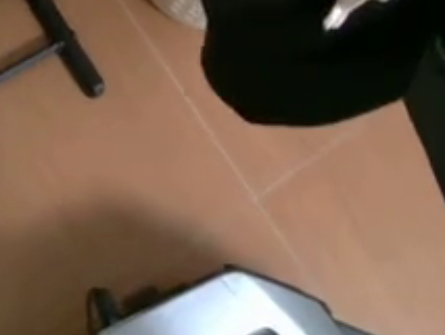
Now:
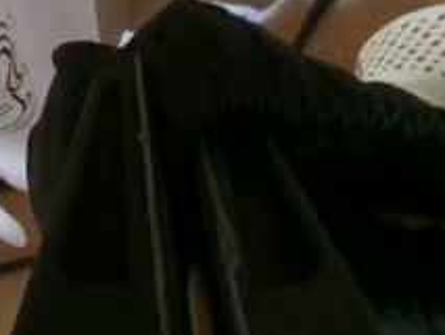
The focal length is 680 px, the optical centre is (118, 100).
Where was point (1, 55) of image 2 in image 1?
out of view
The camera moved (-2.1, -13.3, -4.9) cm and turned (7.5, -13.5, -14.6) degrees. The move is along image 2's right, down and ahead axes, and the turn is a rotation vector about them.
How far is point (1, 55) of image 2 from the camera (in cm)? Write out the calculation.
In image 1: out of view, so can't triangulate
Estimated depth ≈ 63.6 cm
